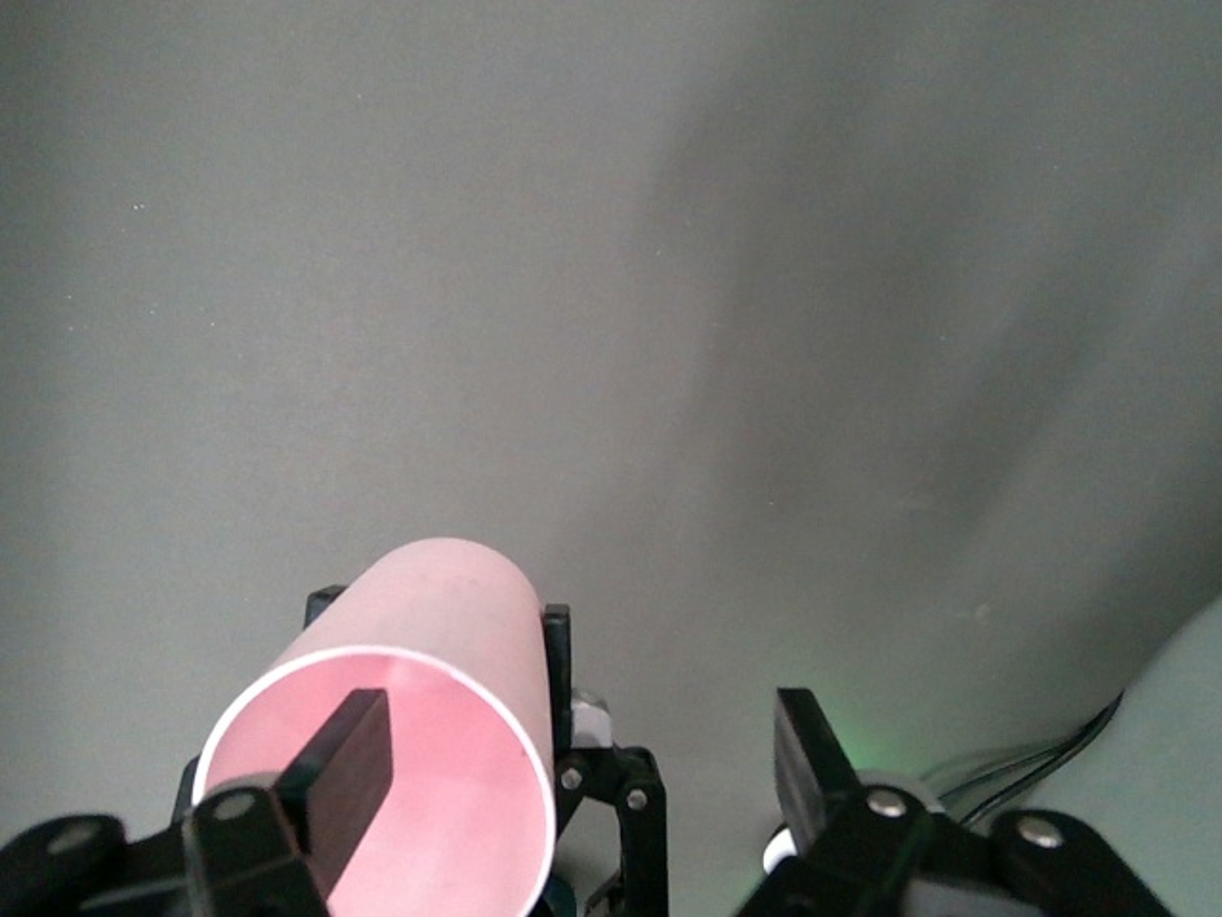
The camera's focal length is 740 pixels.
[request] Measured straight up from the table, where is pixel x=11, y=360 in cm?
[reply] ~0.0 centimetres
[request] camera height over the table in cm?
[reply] ~50.3 centimetres
